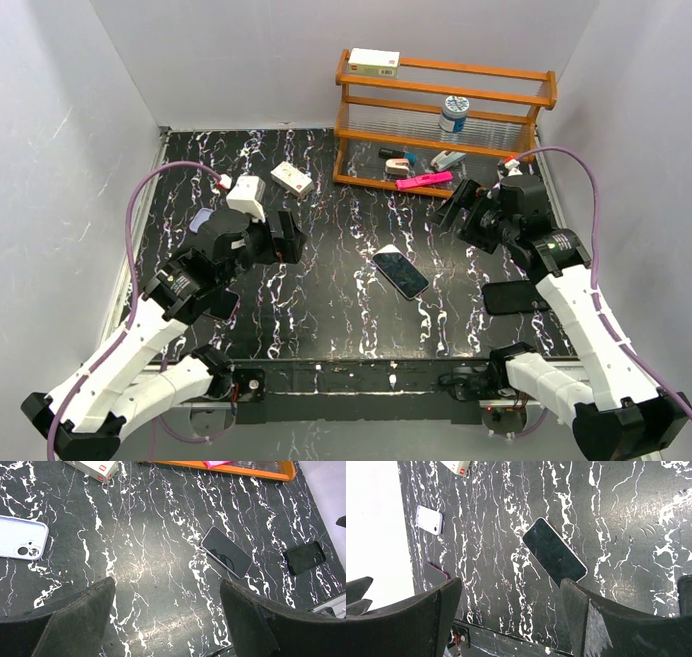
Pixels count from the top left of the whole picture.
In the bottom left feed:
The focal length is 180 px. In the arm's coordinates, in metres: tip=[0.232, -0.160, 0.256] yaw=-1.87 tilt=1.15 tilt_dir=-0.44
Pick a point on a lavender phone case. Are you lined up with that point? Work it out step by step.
Lavender phone case: at (20, 537)
Where the gripper would land if lowered vertically: (133, 595)
Gap right in the picture ≈ -0.217 m
Gap up in the picture ≈ 0.104 m
Picture right, in the arm's axes = (cos(yaw), sin(yaw)) = (cos(-1.87), sin(-1.87)) = (-0.295, -0.956)
Picture up, in the arm's axes = (-sin(yaw), cos(yaw)) = (0.956, -0.295)
Move = gap right × picture right + gap up × picture up = -0.217 × (-0.295, -0.956) + 0.104 × (0.956, -0.295) = (0.163, 0.177) m
Goal = tip + move = (0.232, -0.160) + (0.163, 0.177) = (0.395, 0.017) m
Length of the move = √(0.163² + 0.177²) = 0.241 m
Lined up (within 0.02 m)? 0.241 ≥ 0.02, so no
